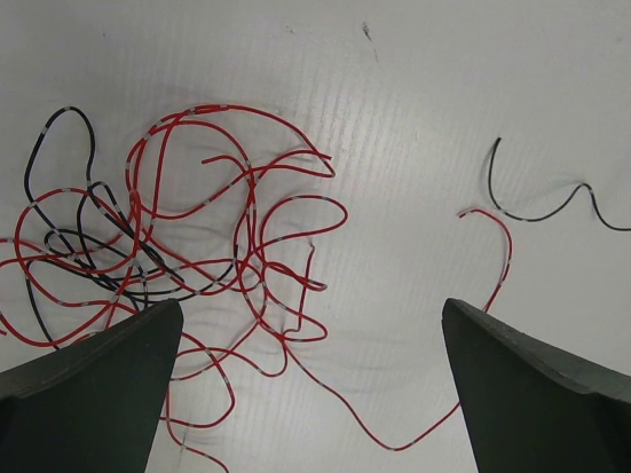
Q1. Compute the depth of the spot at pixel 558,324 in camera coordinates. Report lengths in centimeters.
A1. 28.6 centimeters

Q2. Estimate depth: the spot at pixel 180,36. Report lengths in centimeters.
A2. 17.9 centimeters

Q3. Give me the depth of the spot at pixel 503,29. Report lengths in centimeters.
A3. 21.2 centimeters

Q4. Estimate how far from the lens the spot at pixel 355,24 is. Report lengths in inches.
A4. 7.7 inches

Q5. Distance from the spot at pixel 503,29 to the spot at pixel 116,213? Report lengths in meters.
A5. 0.196 meters

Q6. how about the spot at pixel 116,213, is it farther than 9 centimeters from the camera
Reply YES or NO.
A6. YES

